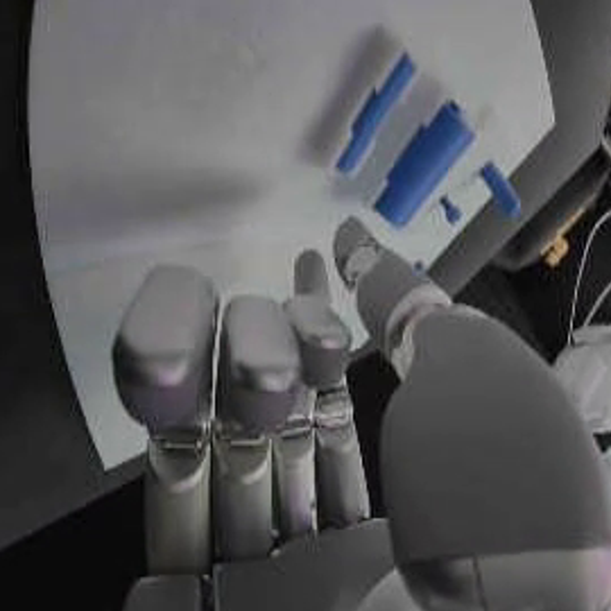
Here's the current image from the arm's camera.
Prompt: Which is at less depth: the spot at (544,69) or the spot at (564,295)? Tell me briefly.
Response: The spot at (544,69), I think.

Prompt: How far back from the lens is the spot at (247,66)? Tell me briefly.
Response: 3.7 inches.

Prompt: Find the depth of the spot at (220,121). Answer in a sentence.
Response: Its depth is about 4.2 inches.

